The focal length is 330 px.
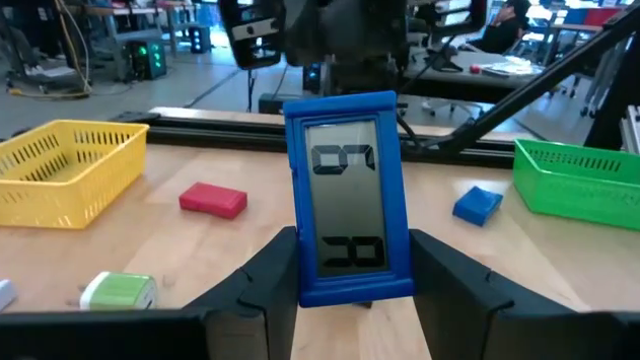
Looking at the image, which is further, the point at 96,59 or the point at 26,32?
the point at 96,59

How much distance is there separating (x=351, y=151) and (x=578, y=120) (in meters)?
4.234

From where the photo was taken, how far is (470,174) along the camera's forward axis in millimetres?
457

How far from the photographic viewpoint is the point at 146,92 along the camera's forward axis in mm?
3485

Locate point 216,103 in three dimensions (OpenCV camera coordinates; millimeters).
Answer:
(-996, -733, 3177)

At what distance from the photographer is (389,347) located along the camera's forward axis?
0.217 m

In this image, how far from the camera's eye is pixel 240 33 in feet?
0.847

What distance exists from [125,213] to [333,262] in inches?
12.09

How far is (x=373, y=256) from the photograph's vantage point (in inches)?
3.85

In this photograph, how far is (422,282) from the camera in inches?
3.60

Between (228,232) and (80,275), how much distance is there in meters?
0.119

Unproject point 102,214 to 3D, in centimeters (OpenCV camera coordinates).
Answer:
(-21.7, 3.4, 32.7)

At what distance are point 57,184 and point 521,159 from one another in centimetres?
49.1

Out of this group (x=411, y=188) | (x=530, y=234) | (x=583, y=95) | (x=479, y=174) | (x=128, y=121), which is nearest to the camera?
(x=530, y=234)

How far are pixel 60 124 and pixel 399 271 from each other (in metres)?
0.450

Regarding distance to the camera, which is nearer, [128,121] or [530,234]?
[530,234]

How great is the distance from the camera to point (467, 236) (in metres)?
0.329

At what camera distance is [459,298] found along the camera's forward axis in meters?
0.072

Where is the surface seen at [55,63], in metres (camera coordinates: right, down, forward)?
(-2.811, -1.239, 3.489)

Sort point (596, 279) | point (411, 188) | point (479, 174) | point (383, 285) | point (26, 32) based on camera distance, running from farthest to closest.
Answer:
point (26, 32) > point (479, 174) > point (411, 188) > point (596, 279) > point (383, 285)

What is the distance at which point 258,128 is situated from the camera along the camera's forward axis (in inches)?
20.47

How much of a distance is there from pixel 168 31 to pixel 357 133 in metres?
5.042
